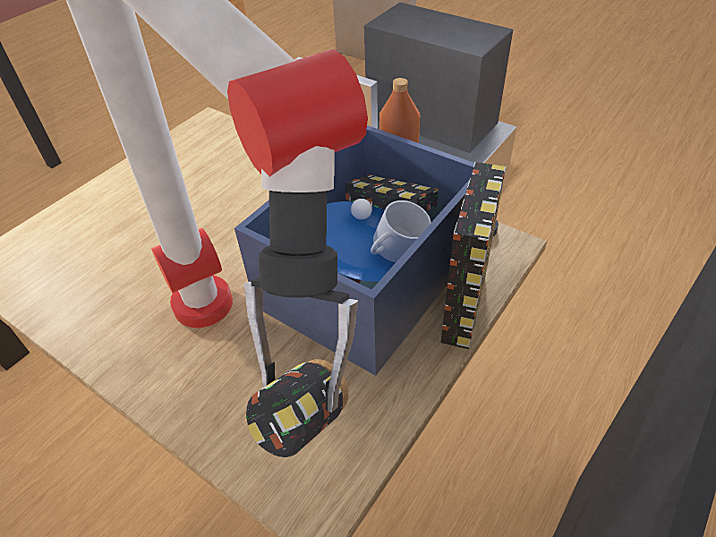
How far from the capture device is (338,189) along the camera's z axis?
1.233 m

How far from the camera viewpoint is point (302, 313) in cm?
106.2

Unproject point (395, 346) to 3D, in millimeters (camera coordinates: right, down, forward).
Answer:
(70, 148, 1069)

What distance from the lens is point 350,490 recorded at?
2.954ft

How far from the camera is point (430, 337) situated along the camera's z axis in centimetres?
109.9

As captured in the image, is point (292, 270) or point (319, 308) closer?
point (292, 270)

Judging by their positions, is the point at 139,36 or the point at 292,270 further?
the point at 139,36

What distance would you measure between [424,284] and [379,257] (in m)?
0.103

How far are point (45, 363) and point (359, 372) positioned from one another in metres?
1.673

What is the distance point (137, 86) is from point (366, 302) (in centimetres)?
45.1

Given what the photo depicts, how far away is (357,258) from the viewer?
1079mm

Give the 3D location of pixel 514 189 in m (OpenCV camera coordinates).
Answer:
(0.776, -0.394, 2.813)

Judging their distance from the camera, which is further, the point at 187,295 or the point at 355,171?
the point at 355,171

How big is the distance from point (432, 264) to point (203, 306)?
46.0 centimetres

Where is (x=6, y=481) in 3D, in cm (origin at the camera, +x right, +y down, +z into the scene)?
(-116.0, 70.5, 186.9)

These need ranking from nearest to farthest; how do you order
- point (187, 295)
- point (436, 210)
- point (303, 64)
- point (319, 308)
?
point (303, 64), point (319, 308), point (187, 295), point (436, 210)

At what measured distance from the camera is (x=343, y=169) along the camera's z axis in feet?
3.988

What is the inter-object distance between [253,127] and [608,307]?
2108 millimetres

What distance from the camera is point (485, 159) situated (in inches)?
93.46

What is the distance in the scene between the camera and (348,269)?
1.037m

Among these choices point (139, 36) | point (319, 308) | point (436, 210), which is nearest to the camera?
point (139, 36)

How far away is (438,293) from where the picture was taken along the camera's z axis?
116.8 cm

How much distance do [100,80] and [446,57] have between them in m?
1.708
